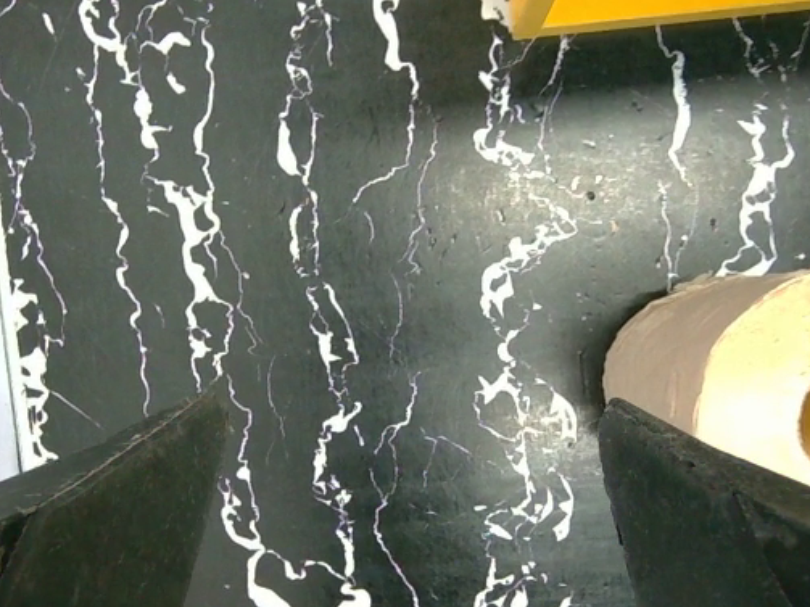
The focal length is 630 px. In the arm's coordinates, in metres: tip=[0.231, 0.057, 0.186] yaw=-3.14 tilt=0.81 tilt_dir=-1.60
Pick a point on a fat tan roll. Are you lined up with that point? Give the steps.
Fat tan roll: pixel (802, 372)
Where the gripper would land, going straight down: (406, 349)
Gap right in the image ≈ 0.137 m
Gap up in the image ≈ 0.001 m
Image right, in the arm's axes = (cos(yaw), sin(yaw)) = (cos(-3.14), sin(-3.14)) = (-1.000, -0.002)
Image up, in the arm's axes = (-sin(yaw), cos(yaw)) = (0.002, -1.000)
Move = gap right × image right + gap up × image up = 0.137 × (-1.000, -0.002) + 0.001 × (0.002, -1.000) = (-0.137, -0.001) m
Target = tip + move = (0.231, 0.057) + (-0.137, -0.001) = (0.094, 0.056) m
Distance to move = √((-0.137)² + (-0.001)²) = 0.137 m
Lined up (within 0.02 m)? 0.137 ≥ 0.02, so no
